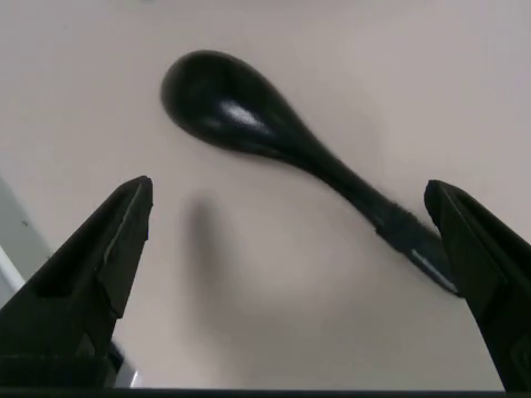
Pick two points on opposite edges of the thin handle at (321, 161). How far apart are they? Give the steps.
True size ≈ 13.4 cm
Edge pixels: (169, 69), (420, 221)
Size in the image = sqrt((420 - 169)^2 + (221 - 69)^2) = 293 px
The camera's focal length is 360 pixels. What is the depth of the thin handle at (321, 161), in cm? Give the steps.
Distance = focal length * true size / size in the image = 360 * 13.4 / 293 = 16.5 cm
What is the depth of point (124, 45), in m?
0.17
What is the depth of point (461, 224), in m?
0.10
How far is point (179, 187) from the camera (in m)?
0.16
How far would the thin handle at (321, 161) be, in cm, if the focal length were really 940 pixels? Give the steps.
Distance = focal length * true size / size in the image = 940 * 13.4 / 293 = 43.0 cm
